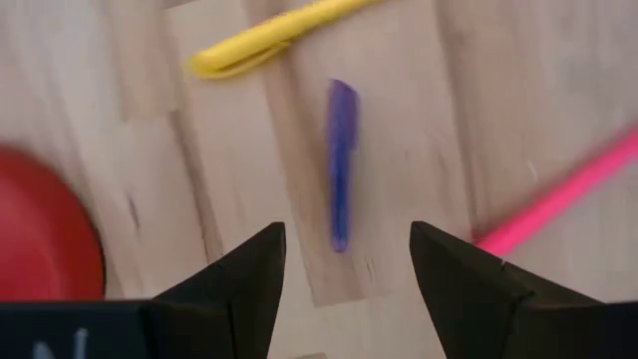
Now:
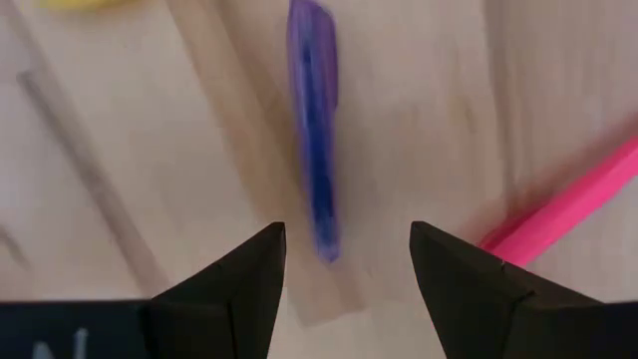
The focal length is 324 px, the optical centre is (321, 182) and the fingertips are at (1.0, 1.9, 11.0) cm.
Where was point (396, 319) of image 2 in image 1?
[390, 310]
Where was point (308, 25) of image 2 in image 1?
[340, 97]
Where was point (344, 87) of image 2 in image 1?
[360, 137]
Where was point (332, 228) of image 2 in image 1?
[343, 228]
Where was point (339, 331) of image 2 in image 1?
[345, 315]
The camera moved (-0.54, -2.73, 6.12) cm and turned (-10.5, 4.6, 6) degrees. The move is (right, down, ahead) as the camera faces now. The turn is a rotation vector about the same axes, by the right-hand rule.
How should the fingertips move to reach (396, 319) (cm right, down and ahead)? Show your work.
Same point in image 1: (390, 310)
Lens distortion: small
Without the rotation = (390, 310) rotated by (10.5, -4.6, -6) degrees = (370, 238)
Disparity in y = 238 - 319 = -81 px
Pixels from centre = 238 - 182 = 56 px
Depth = (focal length * move down - pixels from centre * move ahead) / disparity = (324 * (-2.73) - 56 * 6.12) / (-81) = (-884.52 - 342.72) / (-81) = -1227.24 / (-81) = 15.2 cm
Right of the camera = (x - centre x) * depth / focal length = (396 - 321) * 15.2 / 324 = 3.5 cm
Down from the camera = (y - centre y) * depth / focal length = (319 - 182) * 15.2 / 324 = 6.4 cm
Offset = (right, down, depth) - fingertips = (3.5, 6.4, 15.2) - (1.0, 1.9, 11.0) = (2.5, 4.5, 4.2) cm
Would closing now pinch that exact spot? no
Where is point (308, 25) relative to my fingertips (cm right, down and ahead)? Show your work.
Same point in image 1: (340, 97)
Lens distortion: small
Without the rotation = (340, 97) rotated by (10.5, -4.6, -6) degrees = (301, 29)
Disparity in x = 301 - 308 = -7 px, too small to triangulate
Depth: about 10.5 cm
Right of the camera = (x - centre x) * depth / focal length = (308 - 321) * 10.5 / 324 = -0.4 cm
Down from the camera = (y - centre y) * depth / focal length = (25 - 182) * 10.5 / 324 = -5.1 cm
Offset = (right, down, depth) - fingertips = (-0.4, -5.1, 10.5) - (1.0, 1.9, 11.0) = (-1.4, -7.0, -0.5) cm
Would closing now pinch that exact spot? no
